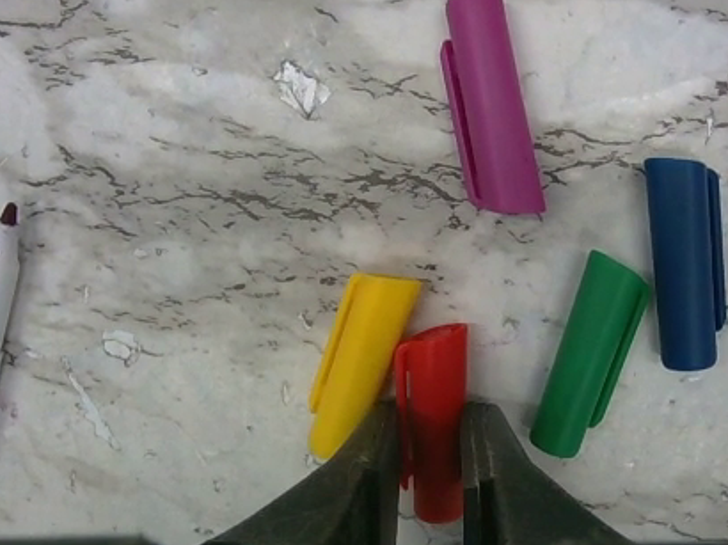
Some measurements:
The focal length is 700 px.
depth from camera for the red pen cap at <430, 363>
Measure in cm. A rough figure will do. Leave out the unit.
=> 14
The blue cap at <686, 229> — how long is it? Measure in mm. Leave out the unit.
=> 41
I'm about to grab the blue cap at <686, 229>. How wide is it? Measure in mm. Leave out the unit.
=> 14
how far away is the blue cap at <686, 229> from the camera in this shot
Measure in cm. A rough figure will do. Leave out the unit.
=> 13
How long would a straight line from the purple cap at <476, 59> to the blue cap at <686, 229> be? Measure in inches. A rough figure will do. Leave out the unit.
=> 2
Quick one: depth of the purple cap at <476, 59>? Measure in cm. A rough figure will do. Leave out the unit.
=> 13
